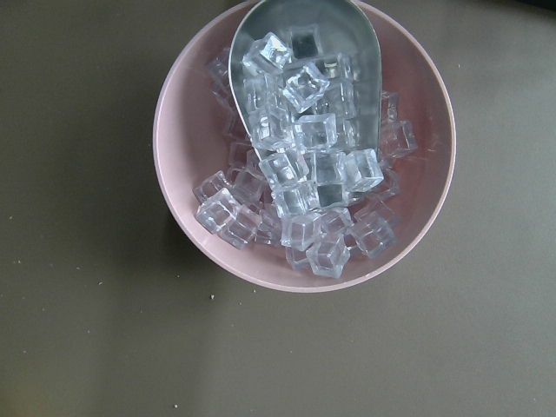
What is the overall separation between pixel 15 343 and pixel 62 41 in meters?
0.27

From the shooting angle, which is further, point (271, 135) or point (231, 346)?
point (231, 346)

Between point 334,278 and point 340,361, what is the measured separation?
124mm

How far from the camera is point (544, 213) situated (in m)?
0.36

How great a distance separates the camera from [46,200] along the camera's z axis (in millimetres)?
354

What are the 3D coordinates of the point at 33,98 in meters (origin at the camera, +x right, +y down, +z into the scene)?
(-0.219, -0.097, 0.357)

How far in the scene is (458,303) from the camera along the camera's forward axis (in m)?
0.36

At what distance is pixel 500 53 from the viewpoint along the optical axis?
368mm

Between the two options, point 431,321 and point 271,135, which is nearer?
point 271,135

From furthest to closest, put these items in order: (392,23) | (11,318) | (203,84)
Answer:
(11,318)
(203,84)
(392,23)

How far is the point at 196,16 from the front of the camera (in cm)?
36.4

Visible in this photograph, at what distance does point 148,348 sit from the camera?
1.152 feet

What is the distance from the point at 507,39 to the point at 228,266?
1.082 ft

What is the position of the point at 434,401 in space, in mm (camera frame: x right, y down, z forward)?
(138, 173, 355)

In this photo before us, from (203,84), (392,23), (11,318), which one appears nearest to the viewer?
(392,23)

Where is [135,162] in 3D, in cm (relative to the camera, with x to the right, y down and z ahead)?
(-12.8, -4.0, 35.7)

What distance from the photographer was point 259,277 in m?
0.26

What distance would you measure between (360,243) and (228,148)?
14.0 cm

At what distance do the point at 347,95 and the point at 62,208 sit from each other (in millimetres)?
262

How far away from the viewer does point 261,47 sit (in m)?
0.27

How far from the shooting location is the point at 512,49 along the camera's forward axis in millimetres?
369

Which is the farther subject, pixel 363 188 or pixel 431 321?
pixel 431 321

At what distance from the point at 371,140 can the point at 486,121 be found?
0.514 ft
